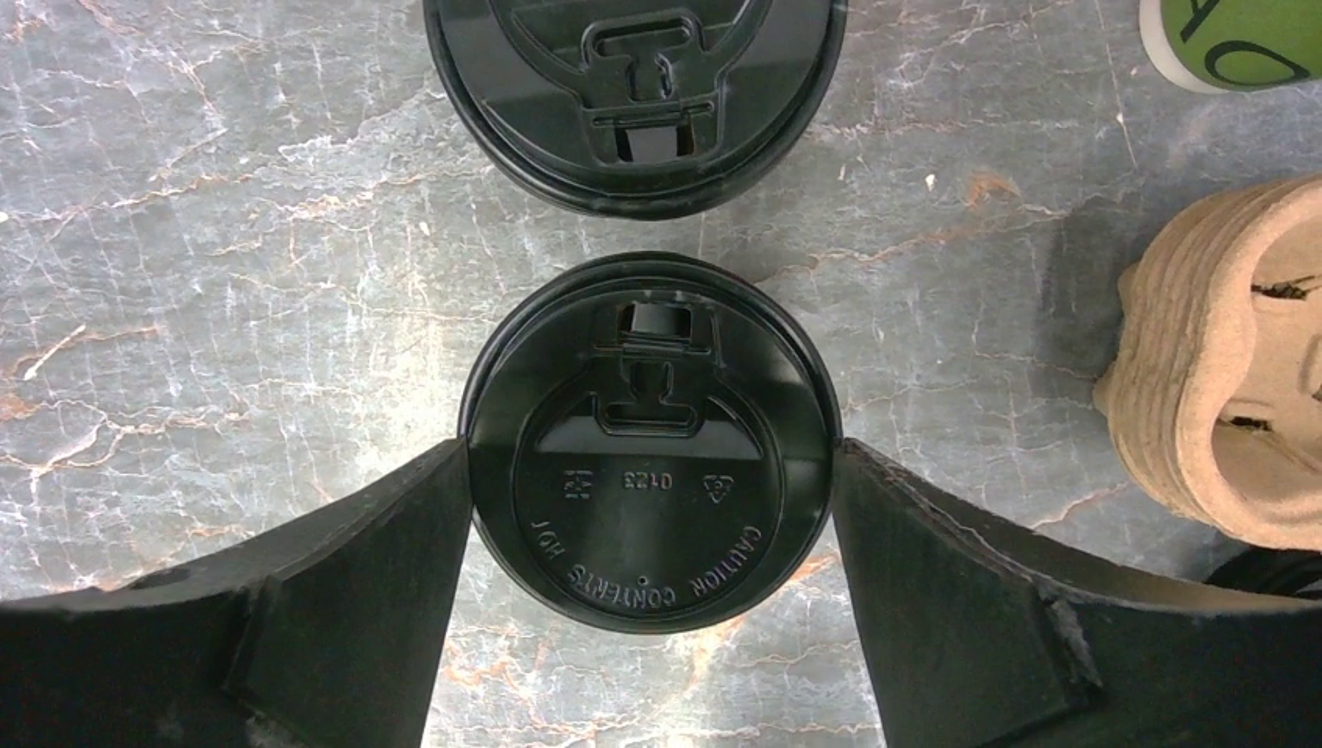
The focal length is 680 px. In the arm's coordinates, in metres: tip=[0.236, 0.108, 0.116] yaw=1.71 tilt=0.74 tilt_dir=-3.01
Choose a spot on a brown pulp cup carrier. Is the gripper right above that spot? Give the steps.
Brown pulp cup carrier: pixel (1208, 388)
Spot straight below the gripper: (650, 452)
Gap right in the picture ≈ 0.156 m
Gap up in the picture ≈ 0.007 m
Picture right, in the arm's axes = (cos(yaw), sin(yaw)) = (cos(1.71), sin(1.71)) = (-0.139, 0.990)
Picture up, in the arm's axes = (-sin(yaw), cos(yaw)) = (-0.990, -0.139)
Move = gap right * picture right + gap up * picture up = 0.156 * (-0.139, 0.990) + 0.007 * (-0.990, -0.139) = (-0.029, 0.153) m
New position = tip + move = (0.236, 0.108) + (-0.029, 0.153) = (0.207, 0.261) m
Length of the move = sqrt((-0.029)^2 + 0.153^2) = 0.156 m
Lined up (within 0.02 m)? 0.156 >= 0.02, so no
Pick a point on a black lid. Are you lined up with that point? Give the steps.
Black lid: pixel (635, 102)
Spot straight below the gripper: (650, 452)
Gap right in the picture ≈ -0.003 m
Gap up in the picture ≈ 0.073 m
Picture right, in the arm's axes = (cos(yaw), sin(yaw)) = (cos(1.71), sin(1.71)) = (-0.139, 0.990)
Picture up, in the arm's axes = (-sin(yaw), cos(yaw)) = (-0.990, -0.139)
Move = gap right * picture right + gap up * picture up = -0.003 * (-0.139, 0.990) + 0.073 * (-0.990, -0.139) = (-0.072, -0.013) m
New position = tip + move = (0.236, 0.108) + (-0.072, -0.013) = (0.164, 0.095) m
Length of the move = sqrt((-0.072)^2 + (-0.013)^2) = 0.073 m
Lined up (within 0.02 m)? 0.073 >= 0.02, so no
